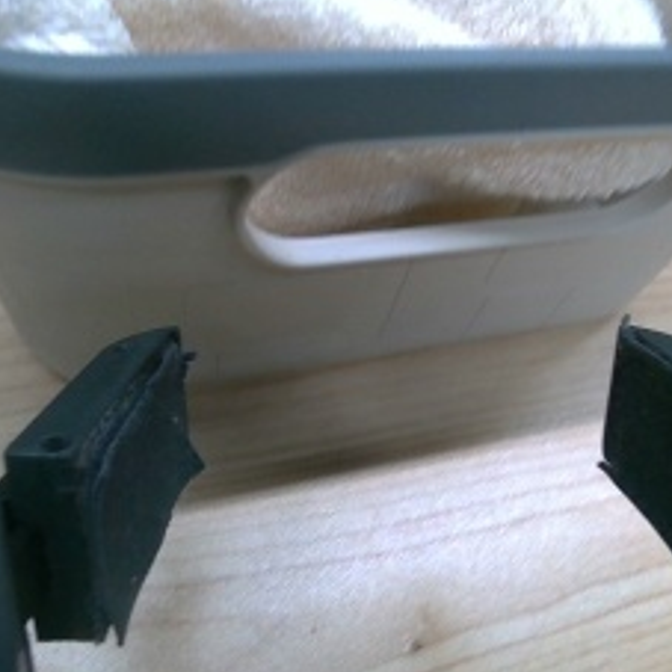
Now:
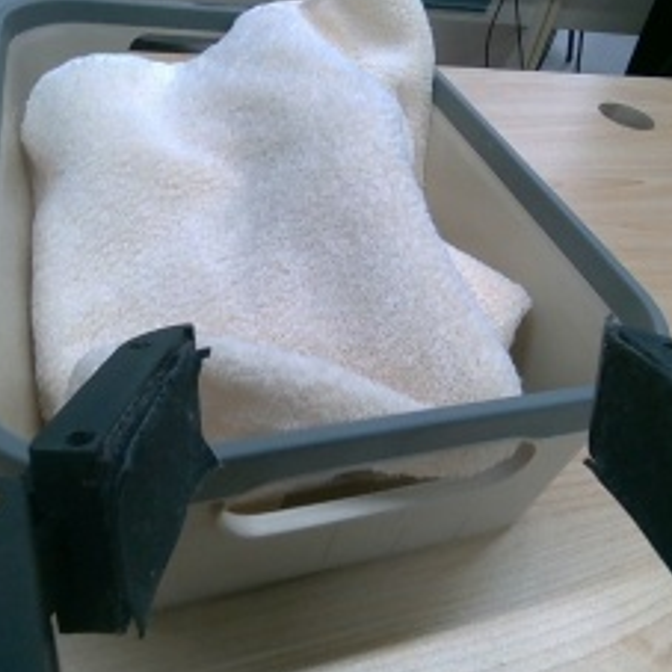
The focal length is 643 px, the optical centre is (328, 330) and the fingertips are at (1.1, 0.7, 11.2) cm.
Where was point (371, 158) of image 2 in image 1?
out of view
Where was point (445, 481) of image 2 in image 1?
[569, 209]
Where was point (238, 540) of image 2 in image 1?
[271, 271]
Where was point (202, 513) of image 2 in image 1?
[216, 218]
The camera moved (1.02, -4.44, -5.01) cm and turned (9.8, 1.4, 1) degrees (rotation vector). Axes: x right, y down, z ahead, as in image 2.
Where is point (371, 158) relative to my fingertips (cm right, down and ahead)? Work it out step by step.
Same point in image 1: out of view, so can't triangulate
Depth by eye ≈ 20.4 cm
Right of the camera = (x - centre x) · depth / focal length = (371 - 328) · 20.4 / 643 = 1.4 cm
Down from the camera = (y - centre y) · depth / focal length = (158 - 330) · 20.4 / 643 = -5.5 cm
From the fingertips = (right, down, depth) - fingertips = (1.4, -5.5, 20.4) - (1.1, 0.7, 11.2) = (0.3, -6.2, 9.2) cm
Between the fingers? no
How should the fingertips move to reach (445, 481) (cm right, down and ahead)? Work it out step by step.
Same point in image 1: (569, 209)
Lens distortion: small
With the camera's turn undone = (569, 209) rotated by (-9.8, -1.4, -1) degrees = (546, 317)
Parallax in y = 317 - 481 = -164 px
Pixels from centre = 317 - 330 = -13 px
Depth = (focal length · move down - pixels from centre · move ahead) / parallax = (643 · (-4.44) - (-13) · (-5.01)) / (-164) = (-2854.92 - 65.13) / (-164) = -2920.05 / (-164) = 17.8 cm
Right of the camera = (x - centre x) · depth / focal length = (445 - 328) · 17.8 / 643 = 3.2 cm
Down from the camera = (y - centre y) · depth / focal length = (481 - 330) · 17.8 / 643 = 4.2 cm
From the fingertips = (right, down, depth) - fingertips = (3.2, 4.2, 17.8) - (1.1, 0.7, 11.2) = (2.1, 3.5, 6.6) cm
Between the fingers? no
